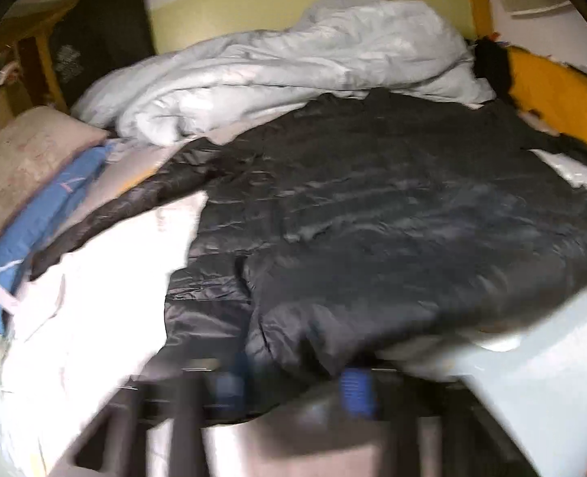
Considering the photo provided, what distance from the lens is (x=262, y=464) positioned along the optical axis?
96 millimetres

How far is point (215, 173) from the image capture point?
1.136ft

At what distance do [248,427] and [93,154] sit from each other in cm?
88.7

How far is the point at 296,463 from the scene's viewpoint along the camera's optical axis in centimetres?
9.5

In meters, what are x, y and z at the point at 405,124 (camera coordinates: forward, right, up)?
(0.362, 0.190, 0.197)

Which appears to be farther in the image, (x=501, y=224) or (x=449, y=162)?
(x=449, y=162)

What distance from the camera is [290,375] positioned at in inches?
5.17

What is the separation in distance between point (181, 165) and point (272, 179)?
7.01 inches

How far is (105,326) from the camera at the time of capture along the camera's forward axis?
0.608 ft

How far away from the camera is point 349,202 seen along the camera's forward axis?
9.45 inches

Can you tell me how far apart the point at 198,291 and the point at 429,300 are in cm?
17.3

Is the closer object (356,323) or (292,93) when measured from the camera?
(356,323)

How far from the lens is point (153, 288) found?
214 mm

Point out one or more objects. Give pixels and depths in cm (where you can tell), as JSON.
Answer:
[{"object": "blue cloth", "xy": [46, 214]}, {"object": "crumpled grey-white duvet", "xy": [293, 64], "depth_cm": 52.7}, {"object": "white bed sheet", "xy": [91, 307], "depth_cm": 20.7}, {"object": "beige pillow", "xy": [18, 170]}]

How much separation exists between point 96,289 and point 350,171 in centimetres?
33.8

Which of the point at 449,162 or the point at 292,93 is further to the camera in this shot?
the point at 292,93

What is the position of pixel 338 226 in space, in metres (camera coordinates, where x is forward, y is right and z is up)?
(0.219, 0.040, 0.011)

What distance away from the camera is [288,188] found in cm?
28.1
